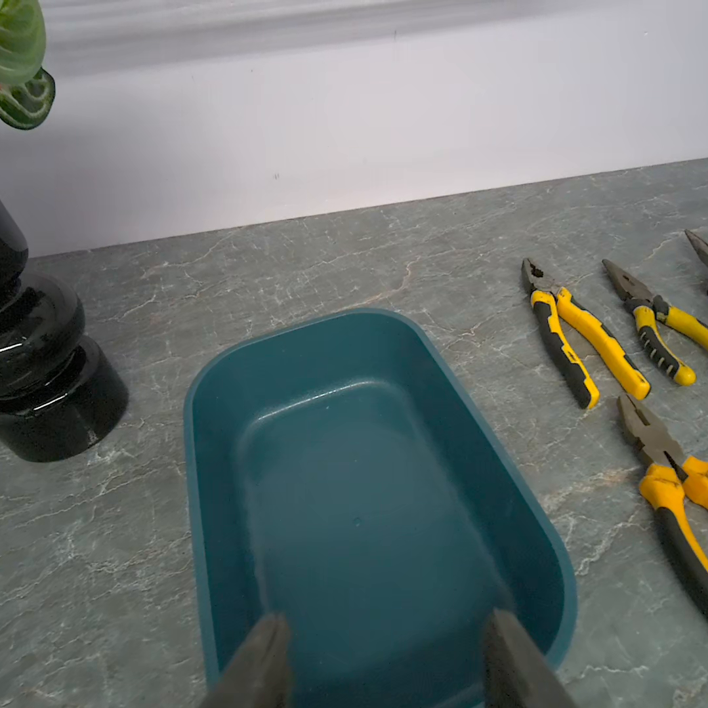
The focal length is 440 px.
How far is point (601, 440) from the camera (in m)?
0.320
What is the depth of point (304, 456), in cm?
32.4
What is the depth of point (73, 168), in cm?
51.6
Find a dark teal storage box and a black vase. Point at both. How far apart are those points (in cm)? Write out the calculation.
Dark teal storage box: at (367, 518), depth ≈ 29.0 cm
Black vase: at (0, 348), depth ≈ 28.3 cm
Offset in the image plane ≈ 25.7 cm
Depth offset = 29.0 - 28.3 = 0.7 cm
Total distance = sqrt(offset in the image plane^2 + depth offset^2) = sqrt(25.7^2 + 0.7^2) = 25.7 cm
